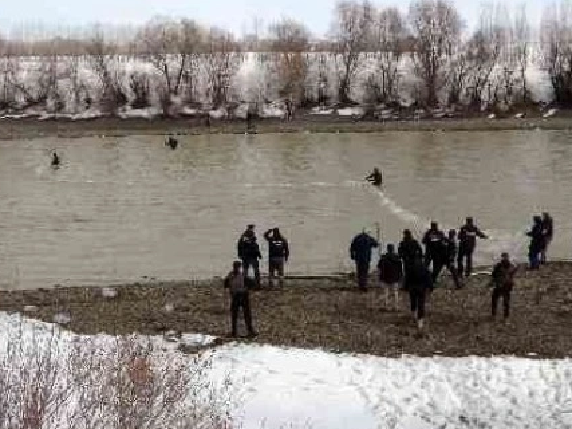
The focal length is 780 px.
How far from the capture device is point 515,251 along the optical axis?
20696 millimetres

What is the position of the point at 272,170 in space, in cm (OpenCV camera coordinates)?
(-62, -203, 3661)

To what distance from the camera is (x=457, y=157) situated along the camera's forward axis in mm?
39826

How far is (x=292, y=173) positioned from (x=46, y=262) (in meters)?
16.0

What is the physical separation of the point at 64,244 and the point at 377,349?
12.6m

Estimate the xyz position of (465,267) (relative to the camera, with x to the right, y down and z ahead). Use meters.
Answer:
(4.32, 1.27, 18.72)

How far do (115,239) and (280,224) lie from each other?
4993 mm

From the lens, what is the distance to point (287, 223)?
24.7 meters

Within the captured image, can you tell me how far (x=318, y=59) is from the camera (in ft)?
249

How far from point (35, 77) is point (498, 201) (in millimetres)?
58296

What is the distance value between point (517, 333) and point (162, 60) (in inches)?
2553

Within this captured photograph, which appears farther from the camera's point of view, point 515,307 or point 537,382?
point 515,307

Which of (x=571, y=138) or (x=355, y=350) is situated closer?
(x=355, y=350)

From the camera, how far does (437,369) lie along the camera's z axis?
41.5 feet

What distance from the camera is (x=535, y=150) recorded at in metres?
42.0

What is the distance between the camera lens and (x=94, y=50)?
76.1 metres

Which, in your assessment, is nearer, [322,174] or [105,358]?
[105,358]

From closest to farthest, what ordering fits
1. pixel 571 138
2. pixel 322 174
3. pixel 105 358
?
pixel 105 358, pixel 322 174, pixel 571 138

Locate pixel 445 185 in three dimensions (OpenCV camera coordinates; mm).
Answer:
(6369, -1150, 31074)

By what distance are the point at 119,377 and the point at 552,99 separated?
65.6 meters

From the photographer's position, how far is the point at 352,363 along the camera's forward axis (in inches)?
511

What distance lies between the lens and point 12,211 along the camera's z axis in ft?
91.0

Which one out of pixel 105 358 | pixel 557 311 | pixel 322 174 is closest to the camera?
pixel 105 358
